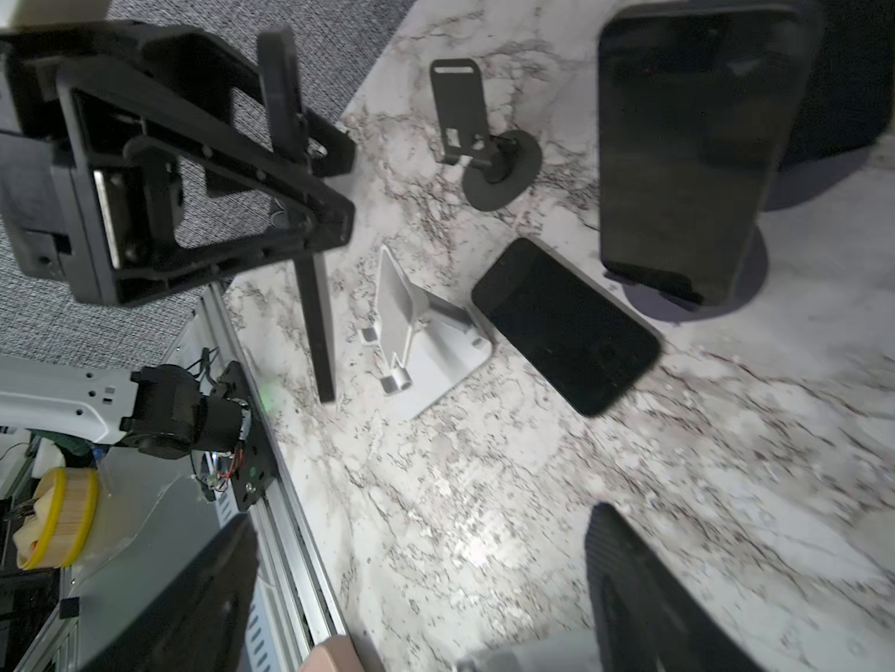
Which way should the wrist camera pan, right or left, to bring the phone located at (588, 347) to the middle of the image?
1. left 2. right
2
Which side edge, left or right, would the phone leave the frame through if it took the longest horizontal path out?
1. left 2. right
1
